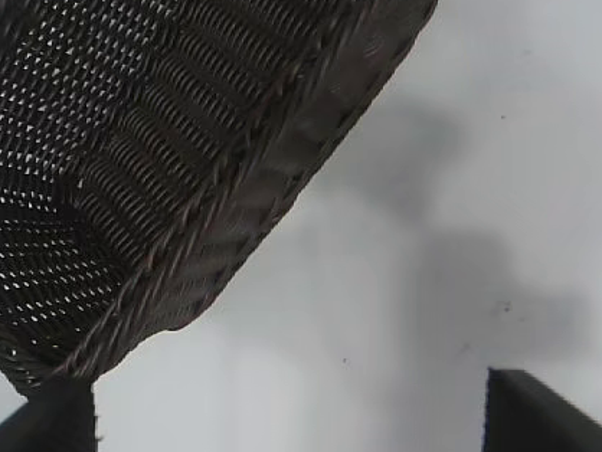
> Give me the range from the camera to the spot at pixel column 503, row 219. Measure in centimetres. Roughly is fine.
It's 33 centimetres away.
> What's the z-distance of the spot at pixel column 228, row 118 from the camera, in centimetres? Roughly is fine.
That's 40 centimetres.
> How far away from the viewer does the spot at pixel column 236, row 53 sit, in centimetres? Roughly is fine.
About 40 centimetres.
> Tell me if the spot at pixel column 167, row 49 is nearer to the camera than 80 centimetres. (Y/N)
Y
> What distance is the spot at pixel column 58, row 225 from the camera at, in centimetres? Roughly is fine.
It's 42 centimetres away.
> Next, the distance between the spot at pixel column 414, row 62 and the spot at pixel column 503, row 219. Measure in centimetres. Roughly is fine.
The distance is about 9 centimetres.
